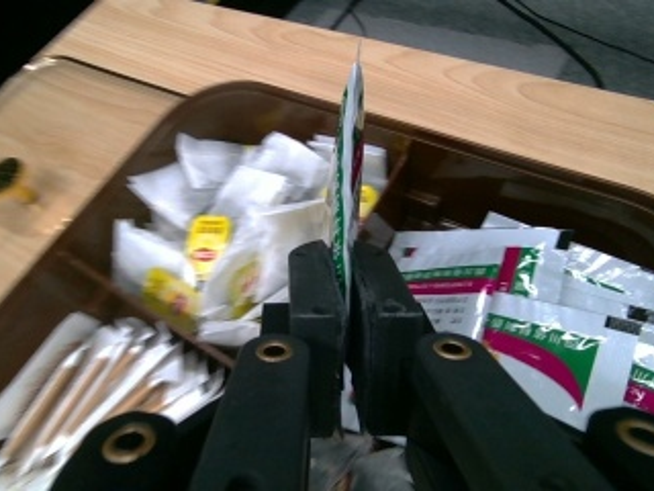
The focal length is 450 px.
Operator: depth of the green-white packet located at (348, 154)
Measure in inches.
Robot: 3.7 inches.
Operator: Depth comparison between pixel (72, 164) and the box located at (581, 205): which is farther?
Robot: Pixel (72, 164).
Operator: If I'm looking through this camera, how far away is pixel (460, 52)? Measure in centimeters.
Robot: 126.2 centimeters.
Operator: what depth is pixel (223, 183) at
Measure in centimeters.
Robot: 23.2 centimeters.
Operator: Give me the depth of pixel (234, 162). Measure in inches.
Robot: 9.6 inches.
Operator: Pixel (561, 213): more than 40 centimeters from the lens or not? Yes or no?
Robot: No.
